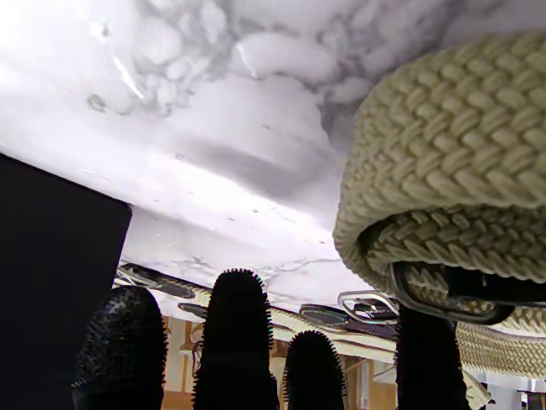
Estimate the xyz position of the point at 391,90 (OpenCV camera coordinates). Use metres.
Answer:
(0.023, -0.022, 0.089)

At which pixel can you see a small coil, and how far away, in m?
[533,185], 0.067 m

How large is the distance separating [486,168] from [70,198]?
6.32 inches

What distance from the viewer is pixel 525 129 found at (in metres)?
0.069

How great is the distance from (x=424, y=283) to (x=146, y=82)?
8.5 centimetres

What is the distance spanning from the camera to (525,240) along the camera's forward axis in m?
0.087

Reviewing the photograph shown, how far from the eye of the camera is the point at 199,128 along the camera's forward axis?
13.4 cm

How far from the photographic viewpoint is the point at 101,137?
0.149 meters

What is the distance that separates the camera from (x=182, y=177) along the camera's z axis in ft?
0.548

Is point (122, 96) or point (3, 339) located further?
point (3, 339)

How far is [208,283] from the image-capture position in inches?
13.23

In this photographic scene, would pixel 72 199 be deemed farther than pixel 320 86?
Yes

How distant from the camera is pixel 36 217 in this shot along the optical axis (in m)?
0.178

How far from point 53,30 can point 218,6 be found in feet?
0.131

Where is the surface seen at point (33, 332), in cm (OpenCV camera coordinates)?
(-8.5, 4.6, 17.1)

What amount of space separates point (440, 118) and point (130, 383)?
0.081 meters

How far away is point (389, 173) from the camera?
80 mm

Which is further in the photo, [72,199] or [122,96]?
[72,199]
